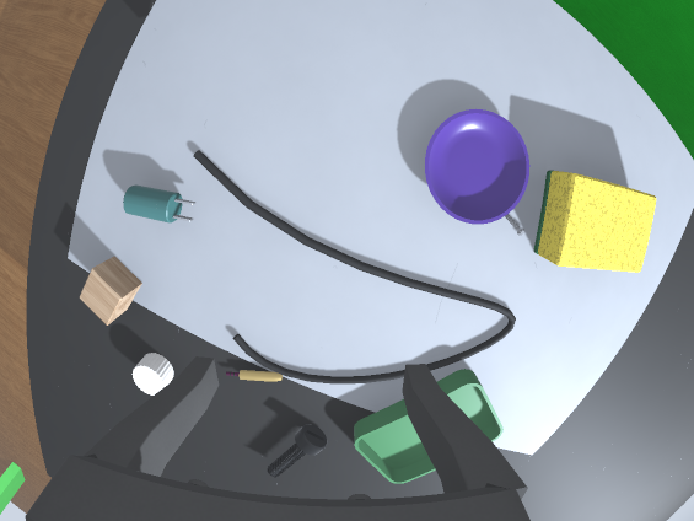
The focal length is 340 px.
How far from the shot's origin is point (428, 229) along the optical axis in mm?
255

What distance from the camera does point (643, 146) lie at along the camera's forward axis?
232 mm

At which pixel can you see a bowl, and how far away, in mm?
[477,166], 237 mm

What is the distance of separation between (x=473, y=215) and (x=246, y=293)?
0.19m

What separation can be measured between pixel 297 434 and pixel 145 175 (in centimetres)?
26.9

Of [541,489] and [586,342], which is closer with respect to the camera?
[586,342]

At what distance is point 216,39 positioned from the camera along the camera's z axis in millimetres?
207

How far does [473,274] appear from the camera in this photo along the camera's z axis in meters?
0.27

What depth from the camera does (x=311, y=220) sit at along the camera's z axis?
0.25m

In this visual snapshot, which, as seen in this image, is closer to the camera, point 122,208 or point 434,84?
point 434,84

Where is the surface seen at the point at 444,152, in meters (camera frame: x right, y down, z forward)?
(0.071, -0.079, 0.234)

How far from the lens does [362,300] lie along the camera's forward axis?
0.27 m

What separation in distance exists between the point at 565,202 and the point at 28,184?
1508 millimetres

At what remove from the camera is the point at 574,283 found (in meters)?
0.27

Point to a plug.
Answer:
[257, 375]

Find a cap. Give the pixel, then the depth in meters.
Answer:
[152, 374], 0.267 meters

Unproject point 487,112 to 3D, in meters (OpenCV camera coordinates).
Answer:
(0.100, -0.106, 0.214)

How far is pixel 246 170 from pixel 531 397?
0.36 metres

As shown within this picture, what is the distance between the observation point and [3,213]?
87.5cm

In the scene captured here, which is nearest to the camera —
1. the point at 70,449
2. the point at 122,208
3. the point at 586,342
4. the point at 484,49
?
the point at 484,49

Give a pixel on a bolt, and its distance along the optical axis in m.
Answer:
(515, 225), 0.250 m

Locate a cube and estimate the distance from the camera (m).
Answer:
(109, 289), 0.227 m
